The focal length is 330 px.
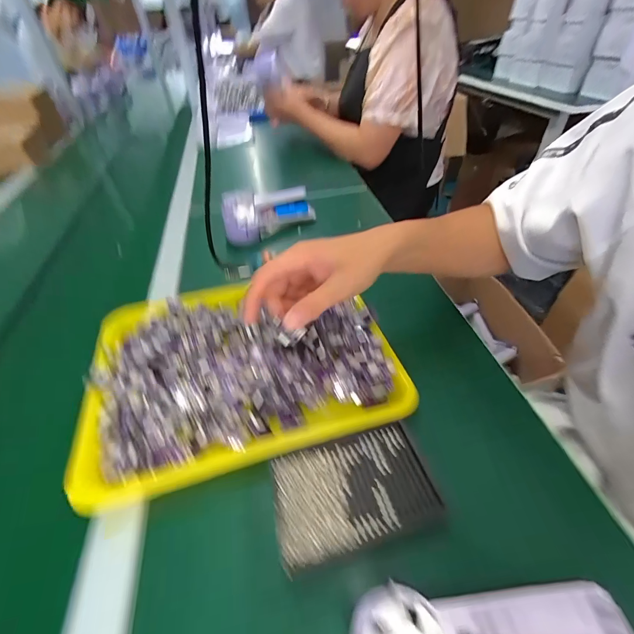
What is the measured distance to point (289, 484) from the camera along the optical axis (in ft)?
0.96

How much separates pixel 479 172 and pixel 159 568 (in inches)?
82.58

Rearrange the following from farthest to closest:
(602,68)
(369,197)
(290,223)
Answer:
(602,68) > (369,197) > (290,223)

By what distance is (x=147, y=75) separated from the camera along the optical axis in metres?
1.87

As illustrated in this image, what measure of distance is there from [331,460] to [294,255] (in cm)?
19.3

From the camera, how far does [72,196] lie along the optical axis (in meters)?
1.25

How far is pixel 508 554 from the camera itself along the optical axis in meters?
0.41

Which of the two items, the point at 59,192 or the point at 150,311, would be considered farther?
the point at 59,192

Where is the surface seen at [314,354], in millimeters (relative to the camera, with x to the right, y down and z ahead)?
(-3, 44, 395)

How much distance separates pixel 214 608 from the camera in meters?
0.40

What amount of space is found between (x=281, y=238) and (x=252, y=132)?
0.57m

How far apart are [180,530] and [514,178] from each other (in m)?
0.62

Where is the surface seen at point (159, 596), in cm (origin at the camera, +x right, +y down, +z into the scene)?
(-18.9, 33.5, 39.6)

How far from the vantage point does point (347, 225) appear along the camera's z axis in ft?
2.20

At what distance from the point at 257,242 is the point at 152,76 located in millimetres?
2019

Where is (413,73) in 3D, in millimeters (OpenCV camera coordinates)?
(219, -552, 750)

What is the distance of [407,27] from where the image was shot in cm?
70.5

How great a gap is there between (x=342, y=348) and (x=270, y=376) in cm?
9.4

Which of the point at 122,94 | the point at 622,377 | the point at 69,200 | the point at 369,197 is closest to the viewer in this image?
the point at 622,377

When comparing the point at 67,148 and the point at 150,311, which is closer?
the point at 150,311

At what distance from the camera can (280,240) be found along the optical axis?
0.65 meters

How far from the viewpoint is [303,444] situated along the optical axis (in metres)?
0.31

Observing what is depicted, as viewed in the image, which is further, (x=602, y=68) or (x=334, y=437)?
(x=602, y=68)
